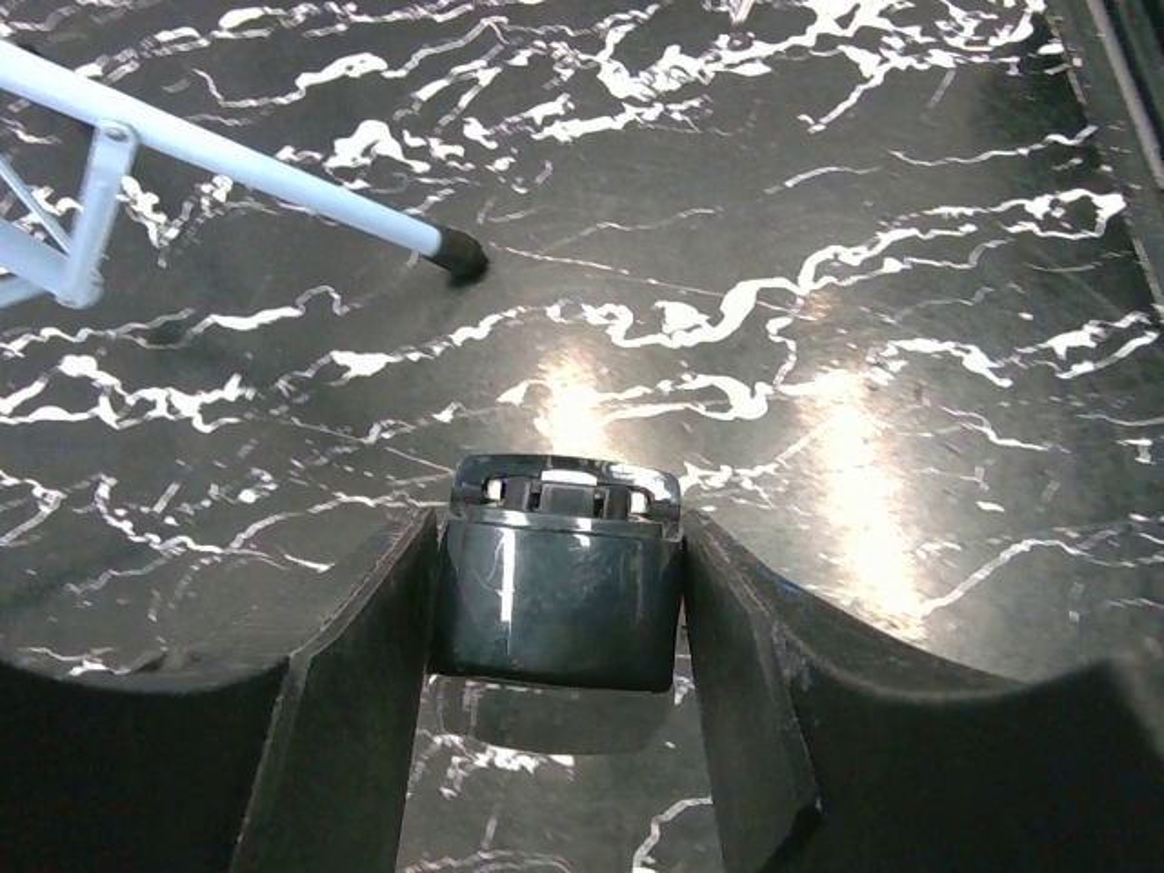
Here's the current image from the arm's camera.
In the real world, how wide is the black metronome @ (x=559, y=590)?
roughly 4.1 centimeters
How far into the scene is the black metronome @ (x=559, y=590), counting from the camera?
roughly 11.5 centimeters
